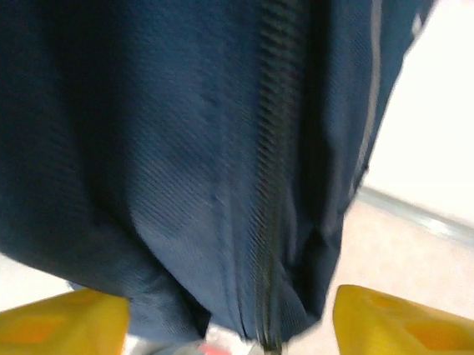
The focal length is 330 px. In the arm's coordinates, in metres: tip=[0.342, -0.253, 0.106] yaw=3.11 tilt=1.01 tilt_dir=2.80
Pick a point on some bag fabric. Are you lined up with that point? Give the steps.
Bag fabric: at (110, 124)
Spot straight below the gripper: (230, 300)
Error right in the picture ~ -0.003 m
Error up in the picture ~ 0.049 m
Picture right, in the arm's axes = (cos(yaw), sin(yaw)) = (cos(3.11), sin(3.11)) = (-1.000, 0.032)
Picture up, in the arm's axes = (-sin(yaw), cos(yaw)) = (-0.032, -1.000)
Move = error right * picture right + error up * picture up = -0.003 * (-1.000, 0.032) + 0.049 * (-0.032, -1.000) = (0.001, -0.049) m
New position = tip + move = (0.342, -0.253) + (0.001, -0.049) = (0.343, -0.302) m
Distance to move = sqrt(0.001**2 + (-0.049)**2) = 0.049 m
Lined up (within 0.02 m)? 0.049 >= 0.02, so no
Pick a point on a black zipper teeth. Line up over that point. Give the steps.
Black zipper teeth: at (279, 58)
Spot straight below the gripper: (230, 300)
Error right in the picture ~ 0.020 m
Error up in the picture ~ 0.063 m
Picture right, in the arm's axes = (cos(yaw), sin(yaw)) = (cos(3.11), sin(3.11)) = (-1.000, 0.032)
Picture up, in the arm's axes = (-sin(yaw), cos(yaw)) = (-0.032, -1.000)
Move = error right * picture right + error up * picture up = 0.020 * (-1.000, 0.032) + 0.063 * (-0.032, -1.000) = (-0.022, -0.062) m
New position = tip + move = (0.342, -0.253) + (-0.022, -0.062) = (0.320, -0.315) m
Distance to move = sqrt((-0.022)**2 + (-0.062)**2) = 0.066 m
Lined up to begin with (within 0.02 m)? 0.066 >= 0.02, so no
